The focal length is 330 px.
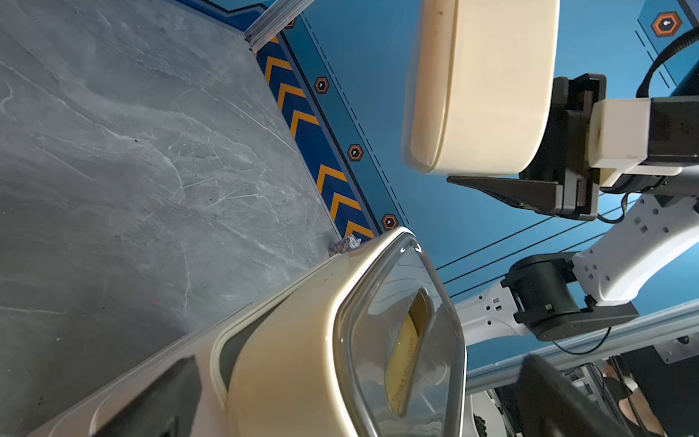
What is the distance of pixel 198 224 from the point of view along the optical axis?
50.2cm

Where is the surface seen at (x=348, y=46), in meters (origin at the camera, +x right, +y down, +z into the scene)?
(-0.002, -0.415, 0.819)

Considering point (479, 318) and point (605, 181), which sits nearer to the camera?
point (605, 181)

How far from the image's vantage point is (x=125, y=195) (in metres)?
0.428

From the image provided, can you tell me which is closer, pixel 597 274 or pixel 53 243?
pixel 53 243

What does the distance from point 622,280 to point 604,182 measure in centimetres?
24.3

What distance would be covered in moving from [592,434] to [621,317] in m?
0.469

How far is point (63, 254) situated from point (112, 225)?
0.056 meters

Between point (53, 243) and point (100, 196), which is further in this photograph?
point (100, 196)

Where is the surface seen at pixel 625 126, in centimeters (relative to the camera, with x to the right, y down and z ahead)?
(14.2, -4.5, 16.2)

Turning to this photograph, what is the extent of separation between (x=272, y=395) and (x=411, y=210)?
71.1cm

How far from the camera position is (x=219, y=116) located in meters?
0.637

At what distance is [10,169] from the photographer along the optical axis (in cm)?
34.3

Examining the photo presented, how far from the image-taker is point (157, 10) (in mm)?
608

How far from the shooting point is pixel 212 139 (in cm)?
59.5

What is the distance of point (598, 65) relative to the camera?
61.4cm

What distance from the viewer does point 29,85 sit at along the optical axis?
383 millimetres

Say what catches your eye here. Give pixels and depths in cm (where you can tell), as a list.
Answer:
- cream tissue box [477,64]
- grey table [52,126]: 38.8 cm
